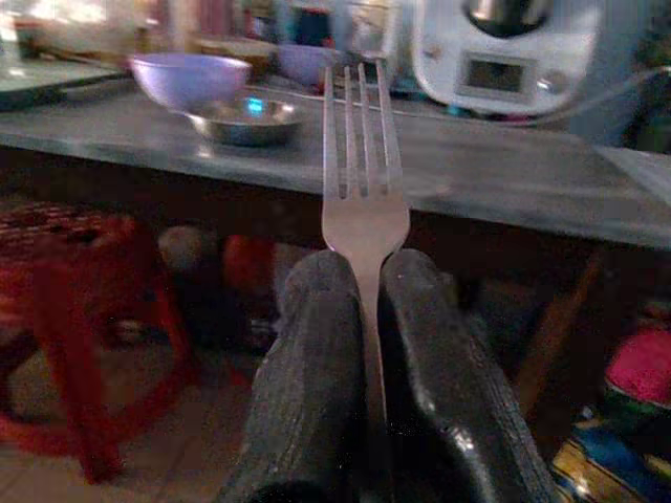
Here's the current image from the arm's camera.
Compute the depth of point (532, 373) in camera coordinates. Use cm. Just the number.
49.2
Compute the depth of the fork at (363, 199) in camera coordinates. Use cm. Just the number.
11.6
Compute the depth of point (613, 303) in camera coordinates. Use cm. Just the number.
41.0
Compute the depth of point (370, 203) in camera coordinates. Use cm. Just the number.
11.5
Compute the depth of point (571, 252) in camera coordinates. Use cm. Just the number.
39.7
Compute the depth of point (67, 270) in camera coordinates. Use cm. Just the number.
62.6
